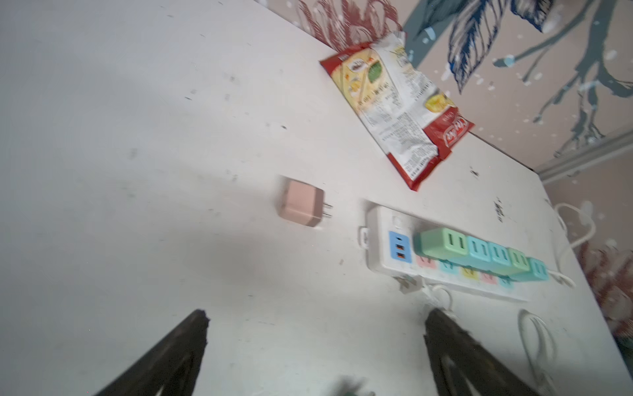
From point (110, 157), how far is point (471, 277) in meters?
0.456

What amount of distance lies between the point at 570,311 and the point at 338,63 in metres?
0.652

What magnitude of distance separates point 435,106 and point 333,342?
0.379 m

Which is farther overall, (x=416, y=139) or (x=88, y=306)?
(x=416, y=139)

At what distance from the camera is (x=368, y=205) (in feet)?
1.089

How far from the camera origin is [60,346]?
154 millimetres

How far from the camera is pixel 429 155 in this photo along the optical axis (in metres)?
0.400

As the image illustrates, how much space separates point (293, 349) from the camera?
0.212 m

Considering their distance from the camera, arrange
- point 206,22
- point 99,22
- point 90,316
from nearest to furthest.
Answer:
point 90,316
point 99,22
point 206,22

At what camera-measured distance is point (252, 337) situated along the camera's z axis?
0.666 ft

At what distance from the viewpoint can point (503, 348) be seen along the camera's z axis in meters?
0.329

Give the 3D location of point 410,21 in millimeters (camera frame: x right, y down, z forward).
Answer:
(201, -336, 467)

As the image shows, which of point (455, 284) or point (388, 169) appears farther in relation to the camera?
point (388, 169)

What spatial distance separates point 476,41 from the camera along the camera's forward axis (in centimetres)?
48.1

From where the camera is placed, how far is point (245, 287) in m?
0.217

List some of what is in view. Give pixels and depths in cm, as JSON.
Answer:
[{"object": "pink plug", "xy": [300, 208], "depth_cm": 25.0}]

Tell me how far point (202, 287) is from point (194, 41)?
0.316 meters

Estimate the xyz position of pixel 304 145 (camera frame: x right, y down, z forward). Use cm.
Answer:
(-1.5, -6.6, 32.8)
